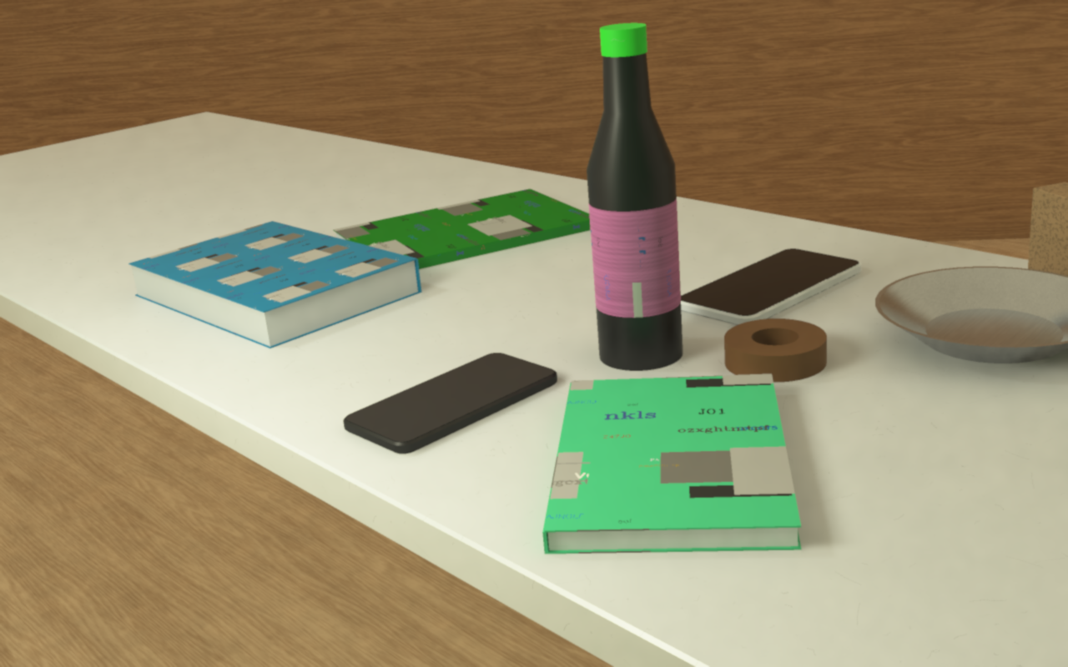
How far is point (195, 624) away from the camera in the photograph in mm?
2042

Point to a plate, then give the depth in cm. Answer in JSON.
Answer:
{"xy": [982, 312], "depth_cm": 88.4}

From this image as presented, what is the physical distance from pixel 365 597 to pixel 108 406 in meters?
1.18

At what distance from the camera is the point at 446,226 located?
1192mm

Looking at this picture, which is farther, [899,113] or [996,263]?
[899,113]

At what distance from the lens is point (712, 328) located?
2.986ft

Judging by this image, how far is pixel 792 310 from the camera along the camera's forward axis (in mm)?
930

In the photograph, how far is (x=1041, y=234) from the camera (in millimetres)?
920

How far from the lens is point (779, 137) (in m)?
3.55

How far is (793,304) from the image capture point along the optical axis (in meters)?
0.94

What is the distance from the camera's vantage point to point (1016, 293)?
89.1 cm

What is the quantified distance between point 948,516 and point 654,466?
0.517 feet

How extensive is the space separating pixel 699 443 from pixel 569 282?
0.35 m

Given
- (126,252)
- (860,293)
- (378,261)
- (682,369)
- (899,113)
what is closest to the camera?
(682,369)

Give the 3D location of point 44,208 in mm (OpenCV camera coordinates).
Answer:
(-580, -148, 1443)

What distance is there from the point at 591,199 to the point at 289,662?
4.360 ft

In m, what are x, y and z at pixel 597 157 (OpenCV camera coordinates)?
(0.042, -0.117, 0.808)

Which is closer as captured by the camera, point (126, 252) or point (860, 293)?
point (860, 293)
